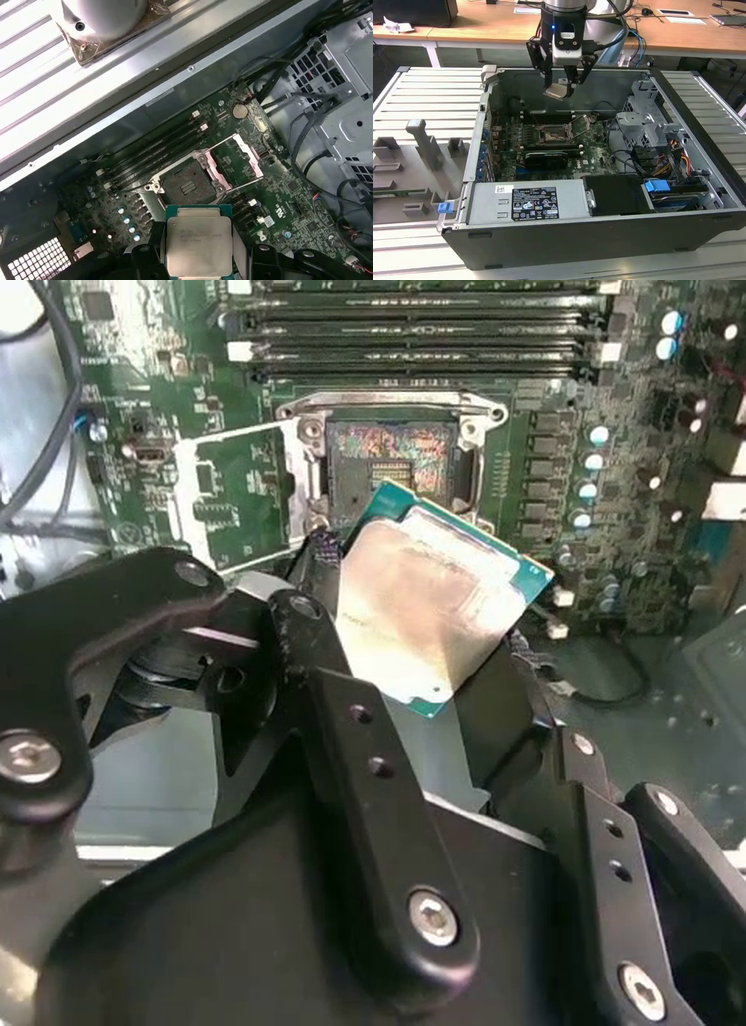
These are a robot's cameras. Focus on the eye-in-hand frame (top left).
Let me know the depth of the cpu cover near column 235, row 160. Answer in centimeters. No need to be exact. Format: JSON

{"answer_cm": 31}

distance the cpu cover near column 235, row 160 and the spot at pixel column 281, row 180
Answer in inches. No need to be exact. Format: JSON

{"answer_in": 3}

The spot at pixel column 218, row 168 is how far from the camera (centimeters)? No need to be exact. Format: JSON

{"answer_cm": 31}

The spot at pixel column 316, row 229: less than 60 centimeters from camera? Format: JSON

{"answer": true}

